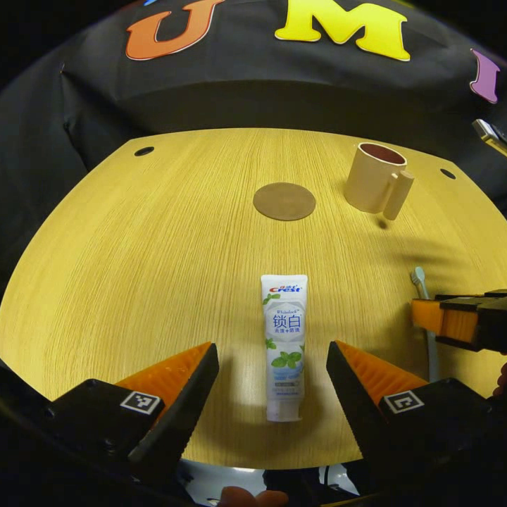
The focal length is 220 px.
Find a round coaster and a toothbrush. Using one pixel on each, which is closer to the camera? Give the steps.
Round coaster: at (284, 201), depth ≈ 30.6 cm
Toothbrush: at (432, 359), depth ≈ 16.7 cm
Comparison: 16.7 < 30.6
Closer to the camera: toothbrush
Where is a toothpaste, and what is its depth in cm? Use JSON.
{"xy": [284, 347], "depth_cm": 16.4}
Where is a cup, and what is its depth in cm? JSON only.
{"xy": [377, 178], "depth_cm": 25.8}
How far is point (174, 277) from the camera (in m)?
0.217
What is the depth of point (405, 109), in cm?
43.1
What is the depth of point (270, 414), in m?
0.134
